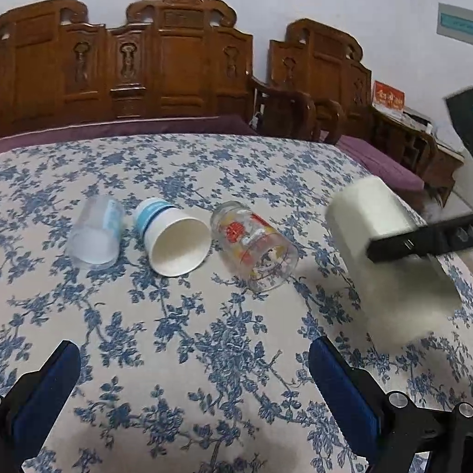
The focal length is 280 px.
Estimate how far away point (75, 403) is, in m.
0.198
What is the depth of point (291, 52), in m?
1.128
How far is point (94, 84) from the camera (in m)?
1.061
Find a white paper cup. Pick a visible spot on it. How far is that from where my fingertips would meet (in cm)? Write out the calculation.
Where the fingertips would meet: pixel (195, 334), depth ≈ 13.1 cm
White paper cup: pixel (176, 238), depth ≈ 29.6 cm
Forward = object depth − fingertip depth = 29.6 − 13.1 = 16.5 cm
Right of the fingertips ≈ -2.0 cm
Down from the fingertips ≈ -5.9 cm
Distance = √(forward² + right² + down²) = √(16.5² + (-2.0)² + (-5.9)²) = 17.6 cm
